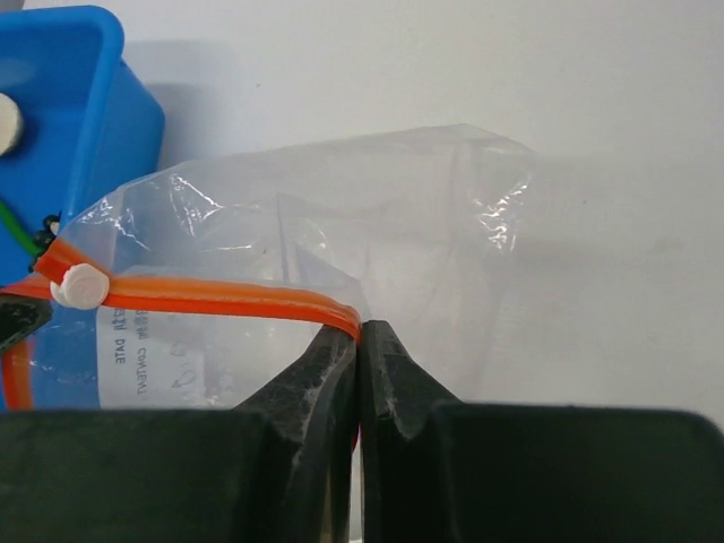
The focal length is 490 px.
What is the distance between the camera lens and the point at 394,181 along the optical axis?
0.471 meters

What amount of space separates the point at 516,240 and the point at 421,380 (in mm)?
361

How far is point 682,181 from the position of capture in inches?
16.22

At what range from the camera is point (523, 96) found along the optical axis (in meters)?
0.458

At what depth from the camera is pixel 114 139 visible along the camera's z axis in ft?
1.422

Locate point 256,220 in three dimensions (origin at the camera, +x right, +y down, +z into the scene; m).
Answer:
(-0.106, -0.052, 0.493)

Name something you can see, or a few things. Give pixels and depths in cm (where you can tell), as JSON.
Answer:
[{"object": "thin green pod", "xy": [9, 221], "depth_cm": 53.7}, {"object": "zipper", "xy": [218, 298]}]

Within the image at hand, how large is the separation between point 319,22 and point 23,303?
0.429 metres

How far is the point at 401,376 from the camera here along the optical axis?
9.8 centimetres

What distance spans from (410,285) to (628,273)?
0.185 metres

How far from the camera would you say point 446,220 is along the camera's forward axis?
0.452 m

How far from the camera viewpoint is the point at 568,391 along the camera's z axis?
398mm

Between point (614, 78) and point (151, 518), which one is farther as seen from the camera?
point (614, 78)

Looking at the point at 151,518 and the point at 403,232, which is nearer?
the point at 151,518

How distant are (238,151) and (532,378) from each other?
36.3 centimetres

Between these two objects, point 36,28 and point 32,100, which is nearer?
point 36,28

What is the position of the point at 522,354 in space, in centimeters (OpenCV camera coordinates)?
(13.6, 7.0, 41.2)

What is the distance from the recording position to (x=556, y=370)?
0.403m
